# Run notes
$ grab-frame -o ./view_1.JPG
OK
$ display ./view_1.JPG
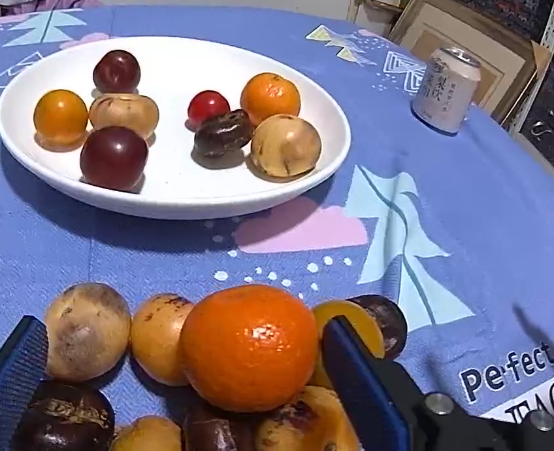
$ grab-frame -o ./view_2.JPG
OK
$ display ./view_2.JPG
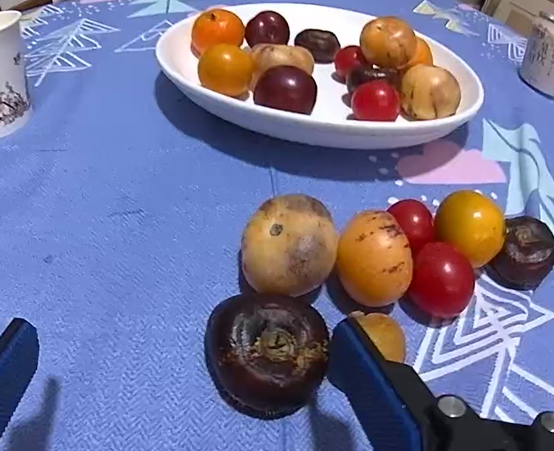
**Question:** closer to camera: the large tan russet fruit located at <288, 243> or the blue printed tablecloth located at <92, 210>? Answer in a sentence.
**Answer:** Depth-wise, of the large tan russet fruit located at <288, 243> and the blue printed tablecloth located at <92, 210>, the nearer is the large tan russet fruit.

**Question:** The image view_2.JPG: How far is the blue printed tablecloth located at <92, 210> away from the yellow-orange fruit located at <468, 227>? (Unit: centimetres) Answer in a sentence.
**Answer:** As the crow flies, the blue printed tablecloth located at <92, 210> to the yellow-orange fruit located at <468, 227> is 18.8 cm.

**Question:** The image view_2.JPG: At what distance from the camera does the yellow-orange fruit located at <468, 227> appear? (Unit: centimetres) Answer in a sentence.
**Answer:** The z-distance from the camera to the yellow-orange fruit located at <468, 227> is 17.1 cm.

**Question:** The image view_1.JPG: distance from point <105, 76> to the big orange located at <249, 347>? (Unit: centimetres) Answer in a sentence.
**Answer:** From point <105, 76> to the big orange located at <249, 347> it is 26.0 cm.

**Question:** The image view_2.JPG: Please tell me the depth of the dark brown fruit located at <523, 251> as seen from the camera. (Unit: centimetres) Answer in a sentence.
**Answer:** The picture puts the dark brown fruit located at <523, 251> at a depth of 17.7 cm.

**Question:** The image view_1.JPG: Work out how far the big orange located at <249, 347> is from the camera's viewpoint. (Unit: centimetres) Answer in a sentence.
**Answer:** The camera sees the big orange located at <249, 347> at a depth of 11.1 cm.

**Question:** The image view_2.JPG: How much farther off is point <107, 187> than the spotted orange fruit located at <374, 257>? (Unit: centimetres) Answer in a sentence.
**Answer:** The front-to-back separation from the spotted orange fruit located at <374, 257> back to point <107, 187> is 5.8 cm.

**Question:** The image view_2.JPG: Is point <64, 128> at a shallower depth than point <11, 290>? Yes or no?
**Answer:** no

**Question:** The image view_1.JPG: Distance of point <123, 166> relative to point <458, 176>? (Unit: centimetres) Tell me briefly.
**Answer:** The 3D distance between point <458, 176> and point <123, 166> comes to 31.2 cm.

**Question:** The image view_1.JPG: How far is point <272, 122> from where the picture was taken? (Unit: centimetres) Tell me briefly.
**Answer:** From the lens, point <272, 122> is about 25.2 cm away.

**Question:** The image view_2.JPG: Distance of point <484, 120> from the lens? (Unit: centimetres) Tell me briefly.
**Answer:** The z-distance from the camera to point <484, 120> is 31.0 cm.

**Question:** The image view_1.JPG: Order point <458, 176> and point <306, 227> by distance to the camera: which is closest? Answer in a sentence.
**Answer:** Of the two, point <458, 176> and point <306, 227>, the one nearest the camera is point <306, 227>.

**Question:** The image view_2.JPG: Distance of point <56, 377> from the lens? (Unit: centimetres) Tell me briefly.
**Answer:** The z-distance from the camera to point <56, 377> is 13.1 cm.

